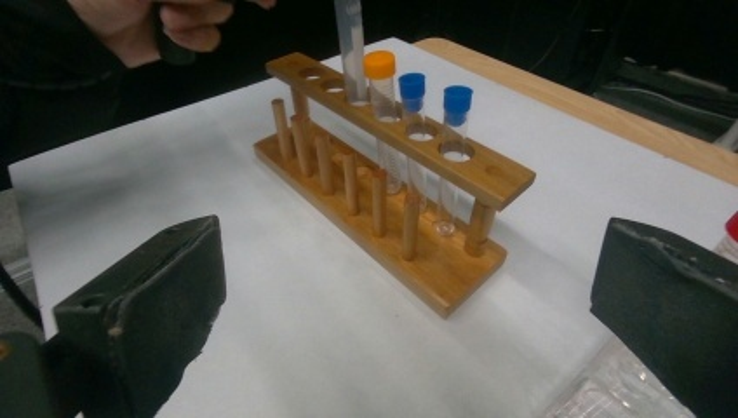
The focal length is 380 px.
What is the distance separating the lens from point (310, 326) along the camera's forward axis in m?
0.244

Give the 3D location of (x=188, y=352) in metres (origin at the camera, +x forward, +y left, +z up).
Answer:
(0.073, 0.035, -0.028)

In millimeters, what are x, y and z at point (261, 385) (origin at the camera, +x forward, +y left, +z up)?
(218, 61, -103)

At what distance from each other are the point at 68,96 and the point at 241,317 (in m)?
0.199

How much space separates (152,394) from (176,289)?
1.7 cm

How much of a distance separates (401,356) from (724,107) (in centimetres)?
206.7

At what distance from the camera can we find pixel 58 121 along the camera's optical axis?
274 millimetres

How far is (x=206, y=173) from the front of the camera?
0.358m

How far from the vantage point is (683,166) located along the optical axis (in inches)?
13.92

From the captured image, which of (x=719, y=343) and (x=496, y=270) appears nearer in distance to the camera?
(x=719, y=343)

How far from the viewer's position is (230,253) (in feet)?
0.946

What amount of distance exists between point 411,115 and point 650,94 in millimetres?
1934

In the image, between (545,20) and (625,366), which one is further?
(545,20)

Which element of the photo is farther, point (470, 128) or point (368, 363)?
point (470, 128)

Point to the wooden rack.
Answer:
(392,185)

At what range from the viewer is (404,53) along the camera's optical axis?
0.547 m

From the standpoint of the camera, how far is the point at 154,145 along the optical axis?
0.392 meters

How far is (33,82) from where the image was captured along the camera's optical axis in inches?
9.72
